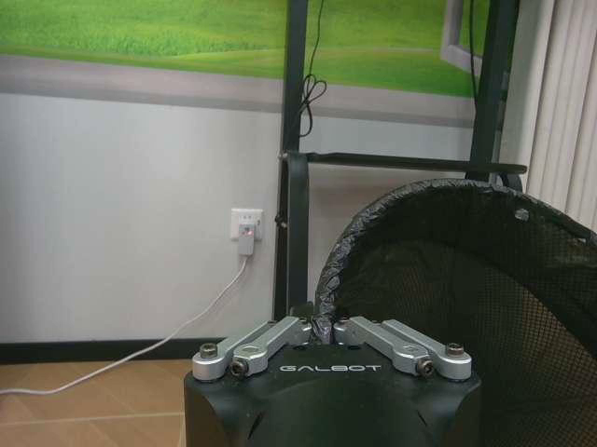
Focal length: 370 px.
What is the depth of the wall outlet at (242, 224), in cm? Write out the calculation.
Actual span ≈ 8.5 cm
Endpoints: (230, 224), (262, 224)
Span in the image = 262 - 230 = 32 px
Depth = focal length · actual span / span in the image = 370 · 8.5 / 32 = 98.3 cm
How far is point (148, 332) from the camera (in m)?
1.015
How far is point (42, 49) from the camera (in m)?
0.847
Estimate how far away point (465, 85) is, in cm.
103.8
